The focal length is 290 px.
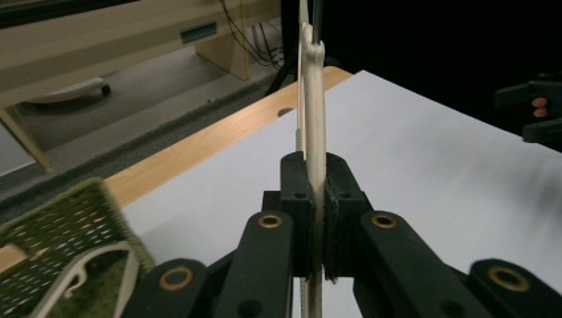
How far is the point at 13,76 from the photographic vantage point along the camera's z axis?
106.3cm

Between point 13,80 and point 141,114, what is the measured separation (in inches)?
22.18

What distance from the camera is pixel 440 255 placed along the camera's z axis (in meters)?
0.374

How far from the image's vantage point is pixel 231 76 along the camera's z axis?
188.3 cm

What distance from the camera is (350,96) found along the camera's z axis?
2.095ft

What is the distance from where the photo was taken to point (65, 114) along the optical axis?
5.162 ft

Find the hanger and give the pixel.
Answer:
[313,119]

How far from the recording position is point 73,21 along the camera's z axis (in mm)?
1103

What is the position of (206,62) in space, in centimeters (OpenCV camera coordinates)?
(-52.6, -67.5, 200.7)

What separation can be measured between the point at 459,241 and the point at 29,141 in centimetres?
153.0

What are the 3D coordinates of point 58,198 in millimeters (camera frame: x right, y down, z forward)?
(-222, 39, 284)

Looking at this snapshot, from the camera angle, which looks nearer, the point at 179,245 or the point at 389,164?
the point at 179,245

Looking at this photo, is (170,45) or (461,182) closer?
(461,182)

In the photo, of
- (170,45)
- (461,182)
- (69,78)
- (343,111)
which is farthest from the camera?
(170,45)

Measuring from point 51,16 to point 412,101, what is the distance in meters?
0.980

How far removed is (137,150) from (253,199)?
1153 mm

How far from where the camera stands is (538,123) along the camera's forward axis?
0.331 metres

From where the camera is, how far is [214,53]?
194.9 cm
